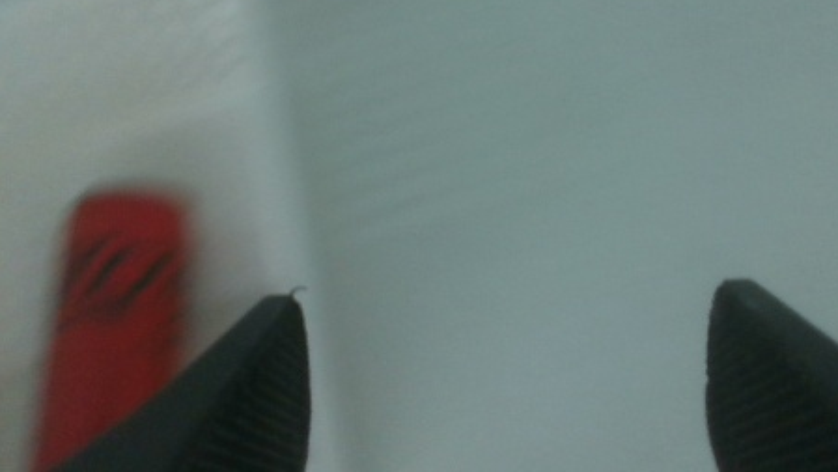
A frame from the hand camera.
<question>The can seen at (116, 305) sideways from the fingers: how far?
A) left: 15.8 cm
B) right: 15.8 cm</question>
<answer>A</answer>
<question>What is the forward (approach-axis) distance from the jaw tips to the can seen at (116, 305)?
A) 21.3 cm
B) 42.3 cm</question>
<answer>A</answer>
